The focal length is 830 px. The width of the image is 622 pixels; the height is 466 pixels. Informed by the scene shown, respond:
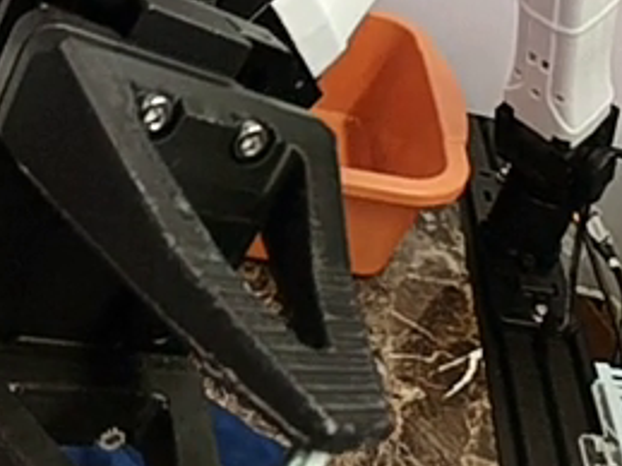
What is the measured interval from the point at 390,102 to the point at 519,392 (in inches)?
10.60

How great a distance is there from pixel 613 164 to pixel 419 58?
0.184 meters

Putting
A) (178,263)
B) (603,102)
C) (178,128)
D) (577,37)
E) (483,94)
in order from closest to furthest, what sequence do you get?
(178,263) < (178,128) < (577,37) < (603,102) < (483,94)

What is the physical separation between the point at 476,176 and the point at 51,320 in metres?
0.587

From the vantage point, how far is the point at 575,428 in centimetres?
51.5

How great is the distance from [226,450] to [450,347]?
0.191 metres

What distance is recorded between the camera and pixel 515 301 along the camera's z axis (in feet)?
1.950

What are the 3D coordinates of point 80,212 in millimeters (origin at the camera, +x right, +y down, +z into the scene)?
(-35, -3, 122)

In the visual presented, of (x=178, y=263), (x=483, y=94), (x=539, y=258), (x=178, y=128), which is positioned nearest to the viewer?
(x=178, y=263)

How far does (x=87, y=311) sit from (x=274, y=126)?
0.059 metres

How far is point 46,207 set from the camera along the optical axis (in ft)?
0.505

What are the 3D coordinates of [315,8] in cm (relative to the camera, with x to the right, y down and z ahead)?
(0.1, -7.7, 27.6)

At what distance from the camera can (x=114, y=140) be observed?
120 millimetres

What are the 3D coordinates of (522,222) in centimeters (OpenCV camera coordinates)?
(16.0, -0.7, 61.0)

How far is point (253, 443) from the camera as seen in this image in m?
0.431

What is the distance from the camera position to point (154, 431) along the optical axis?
17.3 centimetres

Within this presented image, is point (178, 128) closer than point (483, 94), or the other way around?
point (178, 128)

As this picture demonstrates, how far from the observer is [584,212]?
615 millimetres

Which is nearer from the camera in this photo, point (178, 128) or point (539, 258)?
point (178, 128)

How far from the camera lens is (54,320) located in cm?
17.0

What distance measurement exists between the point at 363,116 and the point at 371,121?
0.025 m

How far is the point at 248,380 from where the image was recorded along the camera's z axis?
0.108 metres

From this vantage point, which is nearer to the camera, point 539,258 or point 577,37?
point 577,37
